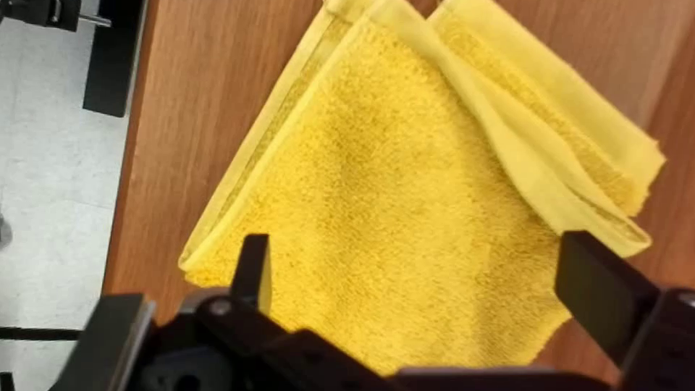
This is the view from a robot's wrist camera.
Q: Can you tell how far the spot at x=580, y=288 is from the camera?
A: 14.7 cm
Q: What's the camera's distance to the spot at x=420, y=118?
A: 24.3 cm
Q: How far is the spot at x=658, y=355 away from the spot at x=475, y=268?
A: 17.8 cm
Q: Report the depth value at the spot at x=158, y=121.
A: 24.0 cm
